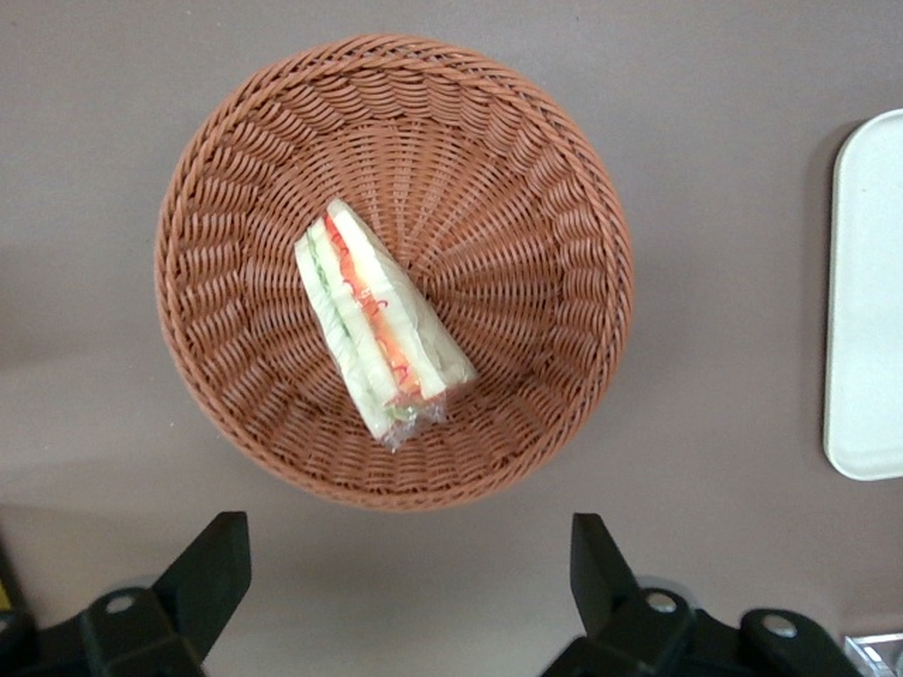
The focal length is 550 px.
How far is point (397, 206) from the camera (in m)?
0.355
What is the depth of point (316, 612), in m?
0.468
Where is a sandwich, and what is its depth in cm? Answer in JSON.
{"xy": [378, 322], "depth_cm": 29.6}
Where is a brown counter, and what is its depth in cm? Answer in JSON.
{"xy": [734, 169], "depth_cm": 36.4}
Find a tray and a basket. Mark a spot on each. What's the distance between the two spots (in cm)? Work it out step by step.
Tray: pixel (864, 296), depth ~ 38.5 cm
Basket: pixel (459, 233), depth ~ 36.1 cm
Gap across the image ~ 29.0 cm
Depth gap = 38.5 - 36.1 = 2.4 cm
Distance = sqrt(gap across the image**2 + depth gap**2) = sqrt(29.0**2 + 2.4**2) = 29.1 cm
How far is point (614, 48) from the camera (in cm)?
34.4
